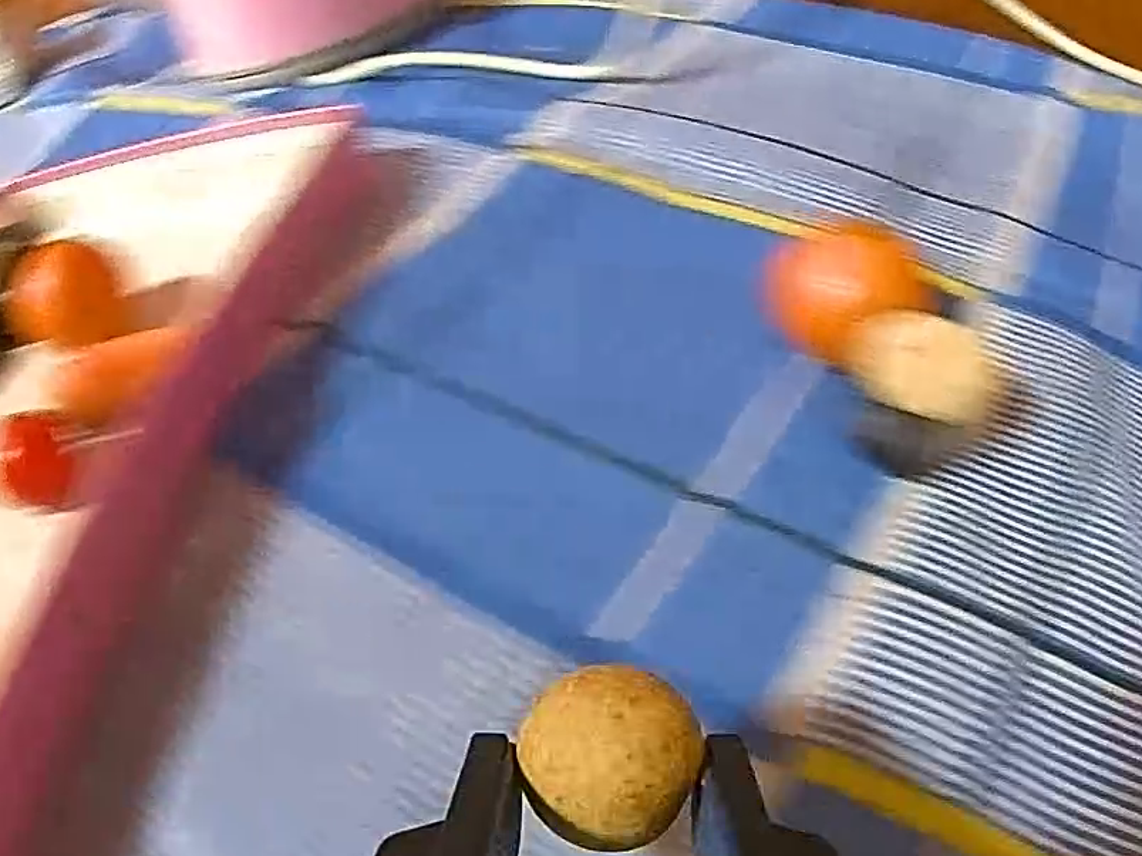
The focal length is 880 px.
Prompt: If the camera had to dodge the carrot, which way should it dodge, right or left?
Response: right

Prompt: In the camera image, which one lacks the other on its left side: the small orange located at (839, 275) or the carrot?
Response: the carrot

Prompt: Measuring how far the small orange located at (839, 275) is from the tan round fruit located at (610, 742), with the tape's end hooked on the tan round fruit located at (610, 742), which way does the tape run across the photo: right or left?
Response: right

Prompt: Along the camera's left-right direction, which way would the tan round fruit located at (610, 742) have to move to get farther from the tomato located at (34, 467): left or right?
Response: right

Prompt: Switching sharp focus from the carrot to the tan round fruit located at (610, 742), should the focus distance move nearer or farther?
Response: nearer

